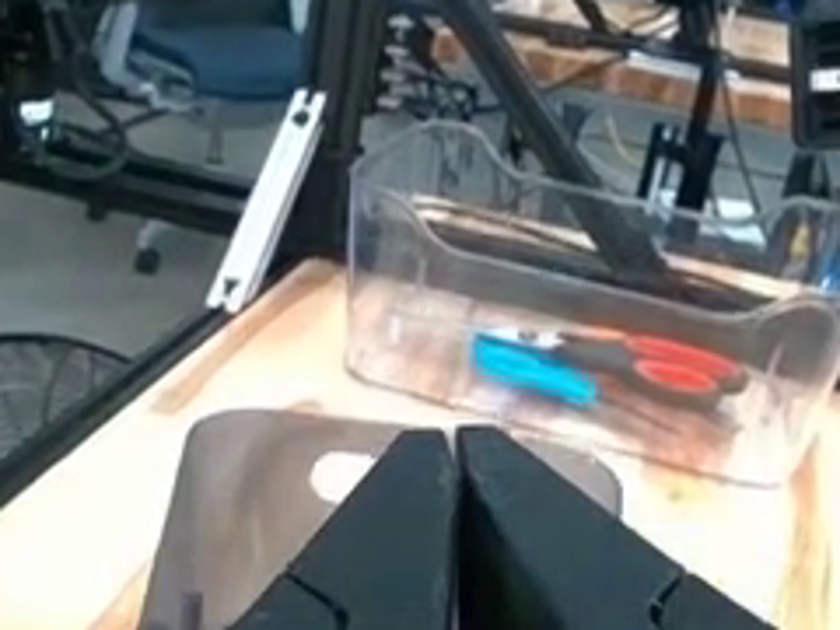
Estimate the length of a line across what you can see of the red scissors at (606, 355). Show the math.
Real size ≈ 11.7 cm
Opposite edges: (500, 329), (741, 389)
Apparent size = √((741 − 500)² + (389 − 329)²) = 248 px
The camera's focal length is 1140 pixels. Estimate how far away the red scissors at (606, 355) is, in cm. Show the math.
Distance = focal length × real size / apparent size = 1140 × 11.7 / 248 = 53.8 cm
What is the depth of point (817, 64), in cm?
51.6
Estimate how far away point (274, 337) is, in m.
0.625
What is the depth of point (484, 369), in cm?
57.3
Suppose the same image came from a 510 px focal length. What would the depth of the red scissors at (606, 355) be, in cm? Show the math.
Distance = focal length × real size / apparent size = 510 × 11.7 / 248 = 24.1 cm
